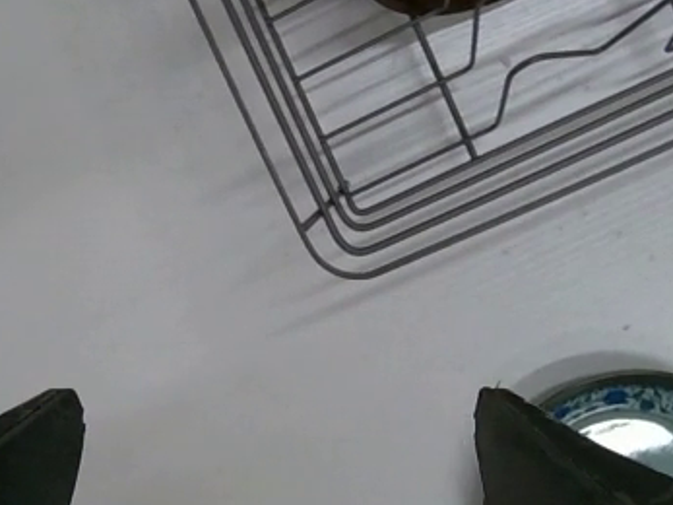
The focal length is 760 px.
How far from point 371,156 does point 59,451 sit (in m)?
0.28

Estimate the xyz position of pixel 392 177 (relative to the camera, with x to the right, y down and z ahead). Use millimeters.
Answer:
(28, -37, 393)

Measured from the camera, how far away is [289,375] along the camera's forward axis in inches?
15.80

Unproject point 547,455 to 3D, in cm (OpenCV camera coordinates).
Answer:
(2.9, 2.8, 10.3)

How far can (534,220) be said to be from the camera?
0.39m

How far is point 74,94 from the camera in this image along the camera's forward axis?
0.39 meters

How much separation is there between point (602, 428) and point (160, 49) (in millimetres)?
300

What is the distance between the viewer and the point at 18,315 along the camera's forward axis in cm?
40.2

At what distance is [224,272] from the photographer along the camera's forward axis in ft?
1.31

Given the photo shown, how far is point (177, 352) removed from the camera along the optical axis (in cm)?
40.2

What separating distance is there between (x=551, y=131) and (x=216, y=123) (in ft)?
0.55

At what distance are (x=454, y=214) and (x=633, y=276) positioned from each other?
9.7 cm

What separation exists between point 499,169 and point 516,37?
64 millimetres

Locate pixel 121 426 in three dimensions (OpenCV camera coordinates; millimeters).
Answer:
(-118, 95, 405)

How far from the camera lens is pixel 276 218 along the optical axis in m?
0.40

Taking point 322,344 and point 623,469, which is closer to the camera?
point 623,469

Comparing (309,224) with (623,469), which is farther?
(309,224)

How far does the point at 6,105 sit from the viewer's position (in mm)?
395

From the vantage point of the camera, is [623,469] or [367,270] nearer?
[623,469]

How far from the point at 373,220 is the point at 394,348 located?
6.8 centimetres

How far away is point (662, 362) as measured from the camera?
39.7 cm
